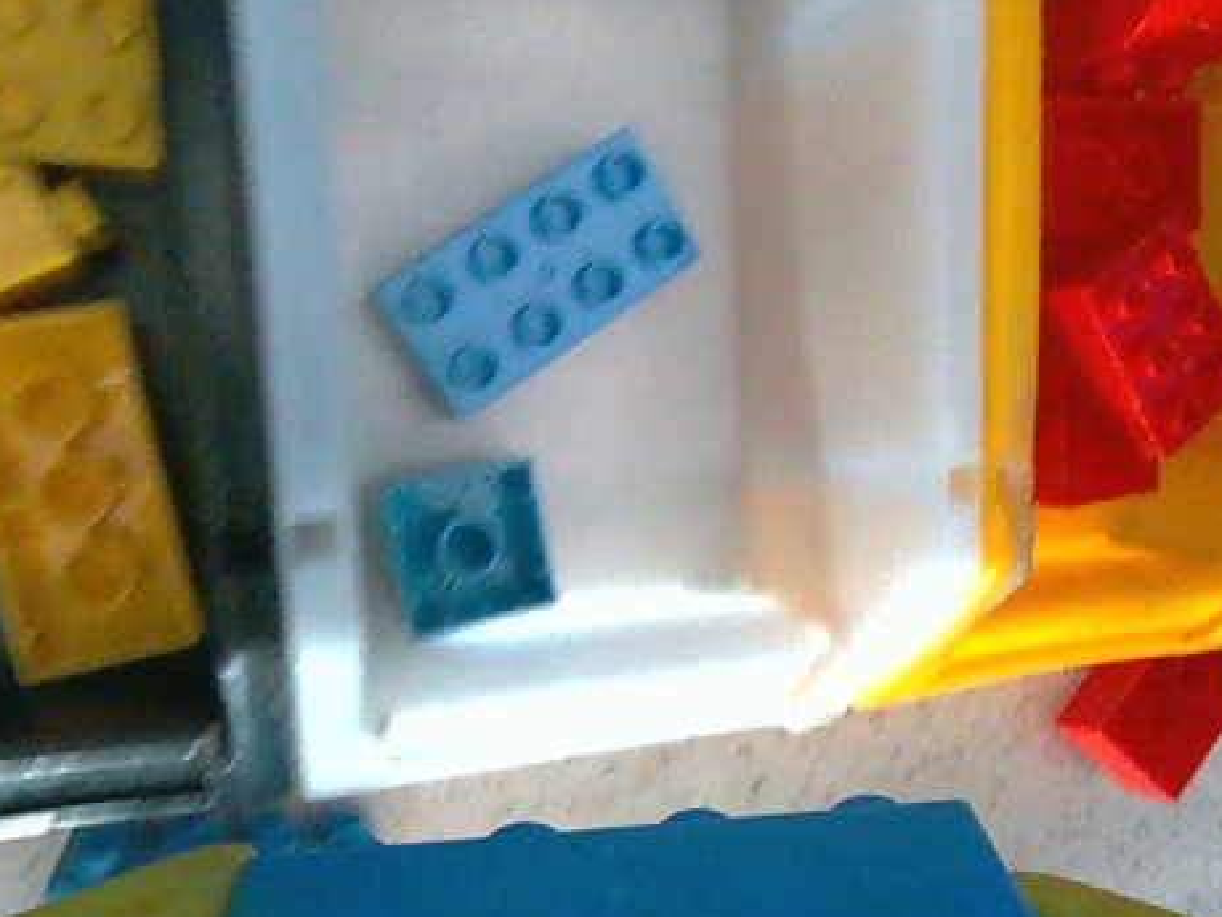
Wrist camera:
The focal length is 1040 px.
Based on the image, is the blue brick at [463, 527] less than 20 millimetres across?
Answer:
no
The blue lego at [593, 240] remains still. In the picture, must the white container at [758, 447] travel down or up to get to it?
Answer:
up
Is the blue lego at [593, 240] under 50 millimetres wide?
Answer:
yes
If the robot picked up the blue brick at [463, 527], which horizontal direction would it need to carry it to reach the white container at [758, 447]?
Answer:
right
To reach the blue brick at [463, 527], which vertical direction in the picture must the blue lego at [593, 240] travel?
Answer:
down
